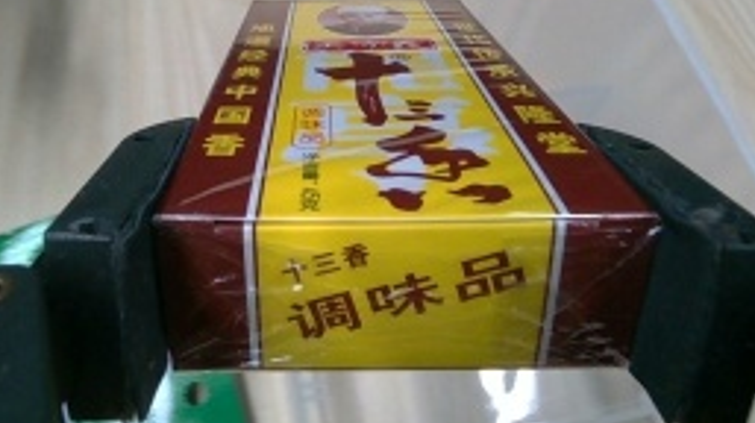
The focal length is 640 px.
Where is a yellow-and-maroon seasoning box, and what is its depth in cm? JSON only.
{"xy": [403, 227], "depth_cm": 7.4}
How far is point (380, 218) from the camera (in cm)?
7.5
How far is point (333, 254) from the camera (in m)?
0.075
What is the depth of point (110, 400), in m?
0.071
